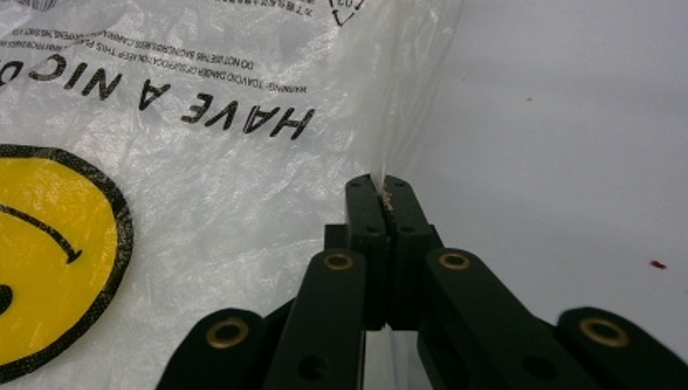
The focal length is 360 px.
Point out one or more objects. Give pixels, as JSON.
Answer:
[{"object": "bag", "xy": [197, 146]}]

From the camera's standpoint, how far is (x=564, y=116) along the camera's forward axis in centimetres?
14.0

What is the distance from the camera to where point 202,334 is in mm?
61

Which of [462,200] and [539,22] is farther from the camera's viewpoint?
[539,22]

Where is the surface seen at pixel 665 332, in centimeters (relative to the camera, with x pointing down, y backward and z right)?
(4.0, -10.3, 9.2)

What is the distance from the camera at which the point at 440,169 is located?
135 millimetres

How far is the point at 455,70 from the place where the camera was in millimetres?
157

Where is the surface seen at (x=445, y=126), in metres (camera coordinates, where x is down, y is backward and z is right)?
(-0.027, -0.144, 0.041)

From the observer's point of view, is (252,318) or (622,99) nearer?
(252,318)

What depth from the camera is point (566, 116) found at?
0.459ft

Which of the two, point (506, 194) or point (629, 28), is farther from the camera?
point (629, 28)

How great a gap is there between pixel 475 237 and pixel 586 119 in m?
0.067

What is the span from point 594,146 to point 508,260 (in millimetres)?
57

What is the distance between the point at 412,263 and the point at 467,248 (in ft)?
0.151

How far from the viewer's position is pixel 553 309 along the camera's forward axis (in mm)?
109

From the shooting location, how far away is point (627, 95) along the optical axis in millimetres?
141

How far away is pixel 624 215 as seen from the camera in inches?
4.70

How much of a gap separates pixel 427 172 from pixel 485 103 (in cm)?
4.1
